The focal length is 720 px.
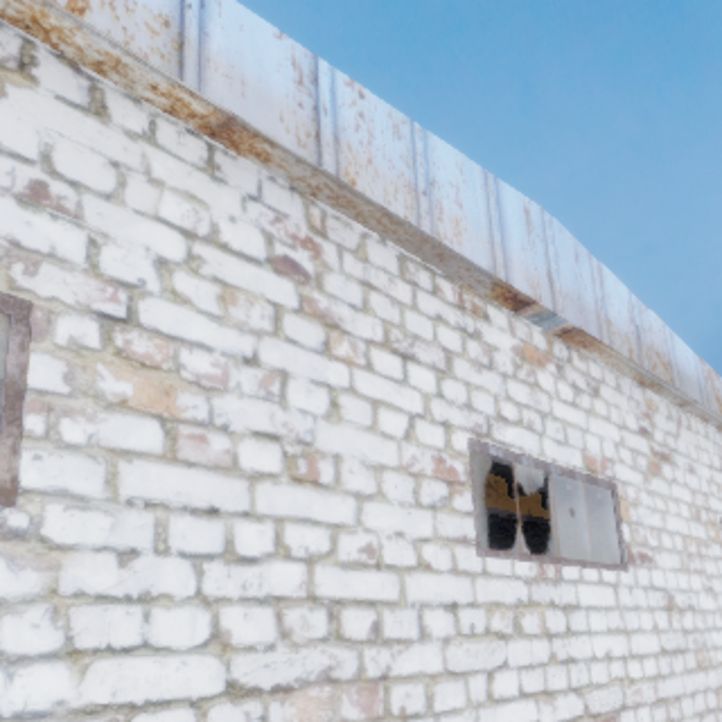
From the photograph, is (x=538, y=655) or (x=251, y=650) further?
(x=538, y=655)

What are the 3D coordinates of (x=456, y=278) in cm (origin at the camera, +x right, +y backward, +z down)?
(93, -686, -73)

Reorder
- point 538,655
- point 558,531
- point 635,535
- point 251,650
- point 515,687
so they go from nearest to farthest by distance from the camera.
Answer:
1. point 251,650
2. point 515,687
3. point 538,655
4. point 635,535
5. point 558,531

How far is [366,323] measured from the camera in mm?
5741

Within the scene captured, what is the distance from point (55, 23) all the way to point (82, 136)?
1.81 feet

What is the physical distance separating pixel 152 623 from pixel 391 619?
1777 mm

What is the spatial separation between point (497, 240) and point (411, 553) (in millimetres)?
3287

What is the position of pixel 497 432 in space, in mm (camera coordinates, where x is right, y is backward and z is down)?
(1286, -6584, 676)

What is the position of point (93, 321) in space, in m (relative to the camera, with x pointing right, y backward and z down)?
(-1.38, -4.14, -0.17)

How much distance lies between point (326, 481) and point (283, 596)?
0.87 metres

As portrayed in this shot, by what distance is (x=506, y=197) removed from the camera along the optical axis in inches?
294

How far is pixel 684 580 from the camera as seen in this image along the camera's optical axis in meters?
8.68

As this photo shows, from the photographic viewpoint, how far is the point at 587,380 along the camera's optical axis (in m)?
8.30

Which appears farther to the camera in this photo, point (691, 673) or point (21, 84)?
point (691, 673)

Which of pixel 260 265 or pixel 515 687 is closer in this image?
pixel 260 265

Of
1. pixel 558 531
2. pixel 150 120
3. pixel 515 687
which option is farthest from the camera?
pixel 558 531

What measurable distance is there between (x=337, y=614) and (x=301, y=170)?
311 cm

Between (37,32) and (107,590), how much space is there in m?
3.02

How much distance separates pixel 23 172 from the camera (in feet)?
13.7

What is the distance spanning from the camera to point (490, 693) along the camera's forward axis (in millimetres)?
5342

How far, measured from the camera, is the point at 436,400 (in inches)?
239

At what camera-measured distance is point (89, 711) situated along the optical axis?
337cm

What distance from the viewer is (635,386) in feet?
30.5
